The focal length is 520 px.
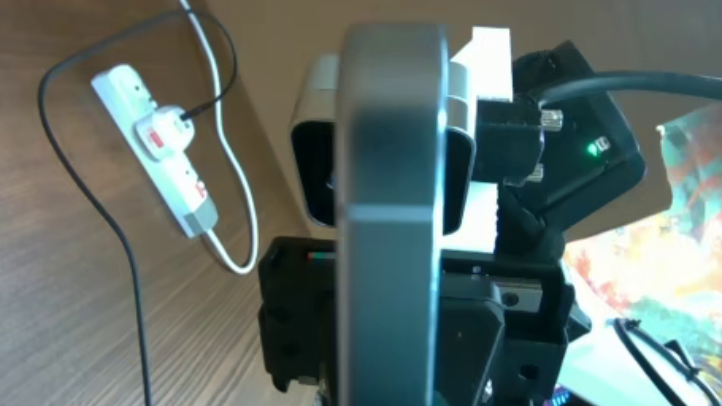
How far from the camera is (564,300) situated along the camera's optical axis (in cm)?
16.0

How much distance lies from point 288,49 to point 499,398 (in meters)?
0.826

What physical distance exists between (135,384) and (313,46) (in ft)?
2.031

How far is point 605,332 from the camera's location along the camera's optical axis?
305mm

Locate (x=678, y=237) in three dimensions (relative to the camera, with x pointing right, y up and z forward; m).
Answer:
(1.459, -0.155, 2.251)

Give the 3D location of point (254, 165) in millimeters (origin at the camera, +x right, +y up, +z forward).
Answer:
(-175, 61, 874)

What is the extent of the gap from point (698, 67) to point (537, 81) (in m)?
0.755

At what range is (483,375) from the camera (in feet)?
0.424

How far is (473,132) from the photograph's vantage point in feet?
0.385

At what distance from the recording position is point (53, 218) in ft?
1.498

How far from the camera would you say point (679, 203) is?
221.2cm

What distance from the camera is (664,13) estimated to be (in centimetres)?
76.5

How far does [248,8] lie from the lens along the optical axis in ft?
2.959

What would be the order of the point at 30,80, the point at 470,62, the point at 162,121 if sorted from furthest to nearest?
1. the point at 162,121
2. the point at 30,80
3. the point at 470,62

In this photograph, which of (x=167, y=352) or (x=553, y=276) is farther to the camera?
(x=167, y=352)

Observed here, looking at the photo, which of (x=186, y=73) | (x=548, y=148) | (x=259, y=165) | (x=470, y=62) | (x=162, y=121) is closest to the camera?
(x=470, y=62)

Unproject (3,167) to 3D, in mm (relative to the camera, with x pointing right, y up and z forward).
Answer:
(-285, 28, 430)

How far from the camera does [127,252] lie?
521 mm

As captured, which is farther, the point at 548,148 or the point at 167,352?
the point at 167,352

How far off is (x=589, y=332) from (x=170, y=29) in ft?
2.298

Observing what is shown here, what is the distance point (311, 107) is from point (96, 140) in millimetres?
500

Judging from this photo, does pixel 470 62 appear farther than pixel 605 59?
No

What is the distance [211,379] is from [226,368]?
3.2 cm
